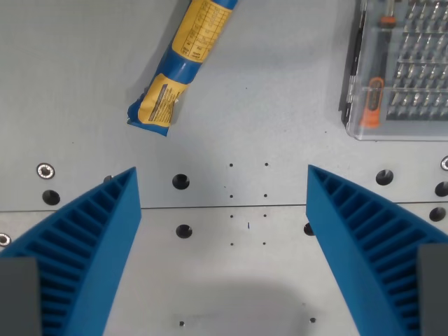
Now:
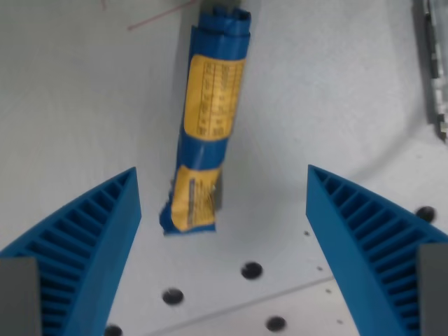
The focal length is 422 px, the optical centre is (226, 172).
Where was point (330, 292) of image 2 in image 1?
[233, 217]
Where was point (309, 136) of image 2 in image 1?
[256, 89]
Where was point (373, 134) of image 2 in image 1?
[300, 104]
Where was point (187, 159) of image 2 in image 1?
[165, 70]
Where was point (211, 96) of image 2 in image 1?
[199, 27]
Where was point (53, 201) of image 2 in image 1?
[46, 71]
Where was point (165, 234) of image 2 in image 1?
[129, 123]
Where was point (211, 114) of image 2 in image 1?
[196, 40]
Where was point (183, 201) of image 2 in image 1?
[152, 100]
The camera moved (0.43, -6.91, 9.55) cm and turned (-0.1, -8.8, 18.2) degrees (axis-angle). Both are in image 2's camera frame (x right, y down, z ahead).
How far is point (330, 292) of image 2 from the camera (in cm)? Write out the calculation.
In image 1: (233, 217)
Lens distortion: small
Without the rotation = (233, 217) rotated by (0.1, 8.8, -18.2) degrees = (311, 202)
Parallax in y = 202 - 292 = -90 px
Pixels from centre = 202 - 172 = 30 px
Depth = (focal length * move down - pixels from centre * move ahead) / parallax = (422 * (-6.91) - 30 * 9.55) / (-90) = (-2916.02 - 286.5) / (-90) = -3202.52 / (-90) = 35.6 cm
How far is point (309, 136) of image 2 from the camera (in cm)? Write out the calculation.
In image 1: (256, 89)
Lens distortion: small
Without the rotation = (256, 89) rotated by (0.1, 8.8, -18.2) degrees = (293, 71)
Parallax in y = 71 - 136 = -65 px
Pixels from centre = 71 - 172 = -101 px
Depth = (focal length * move down - pixels from centre * move ahead) / parallax = (422 * (-6.91) - (-101) * 9.55) / (-65) = (-2916.02 - (-964.55)) / (-65) = -1951.47 / (-65) = 30.0 cm
